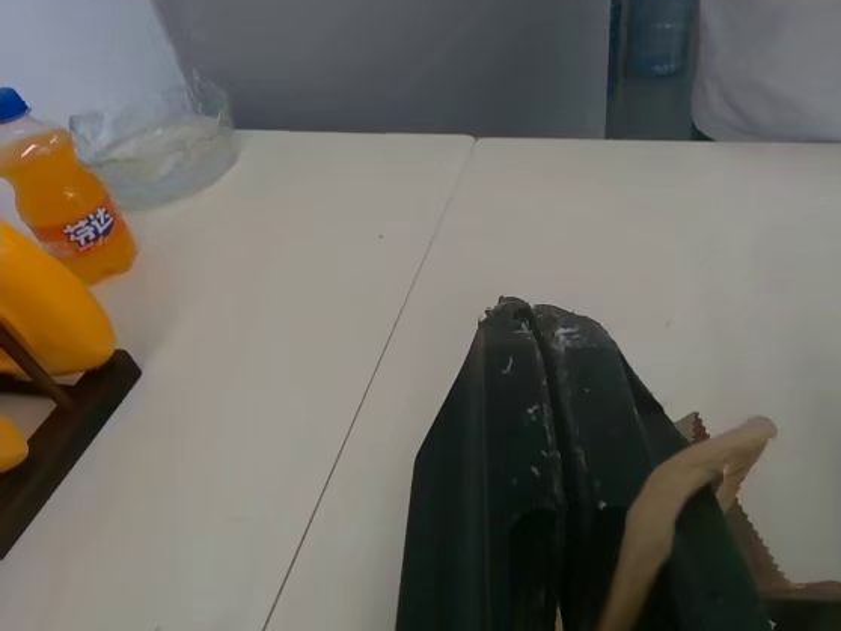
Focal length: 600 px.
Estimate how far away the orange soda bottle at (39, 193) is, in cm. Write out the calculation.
Real span ~ 5.6 cm
Edge pixels: (16, 208), (81, 167)
Span in the image = sqrt((81 - 16)**2 + (208 - 167)**2) = 77 px
Depth = focal length * real span / span in the image = 600 * 5.6 / 77 = 43.6 cm
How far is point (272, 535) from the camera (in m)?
0.32
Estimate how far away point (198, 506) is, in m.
0.34
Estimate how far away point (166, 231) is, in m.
0.55
